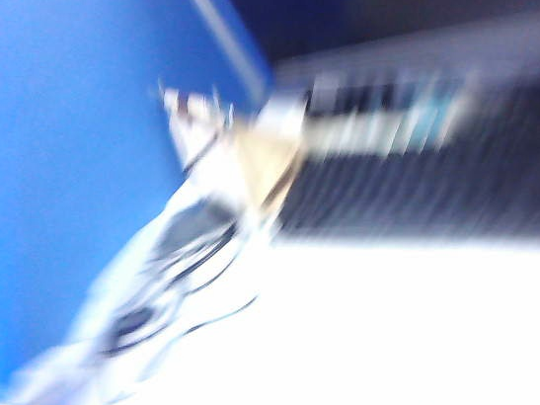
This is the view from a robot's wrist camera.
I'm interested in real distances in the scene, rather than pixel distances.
**Question:** How far is the point at 474,128 away from the point at 160,160? Roughly is fine.
**Answer:** About 420 millimeters

**Question:** Estimate the distance between the camera and the point at 338,394. Roughly is fine.
**Answer:** About 358 millimeters

**Question:** Next: the point at 63,140 or the point at 409,351, which is closer to the camera?
**Answer:** The point at 409,351

**Question:** Could you estimate how far the point at 19,115 is from the camera? Roughly is fine.
**Answer:** About 540 millimeters

